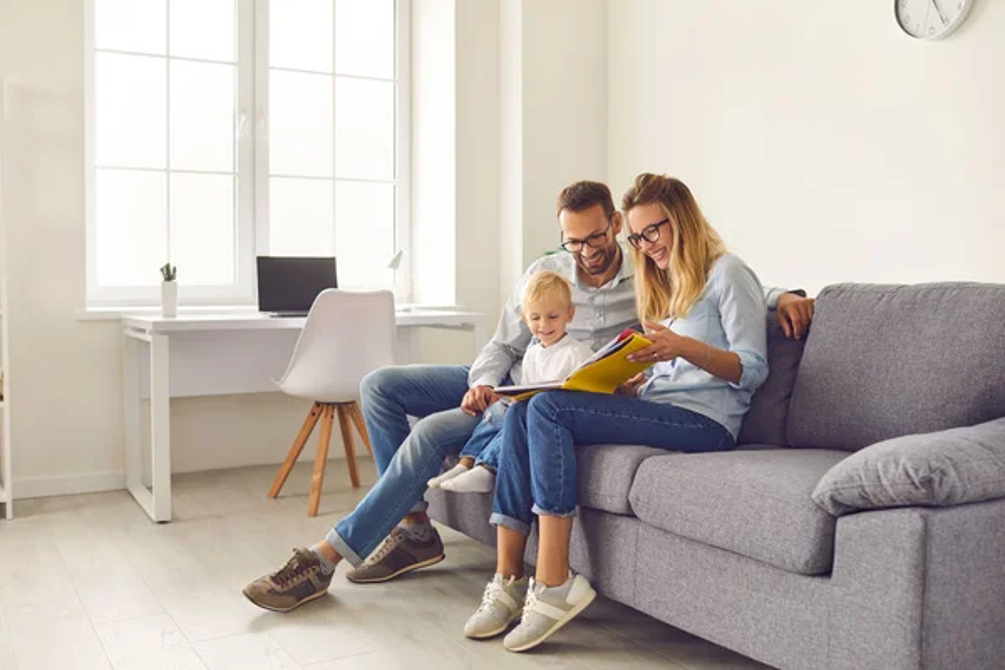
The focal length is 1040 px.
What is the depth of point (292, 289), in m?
3.900
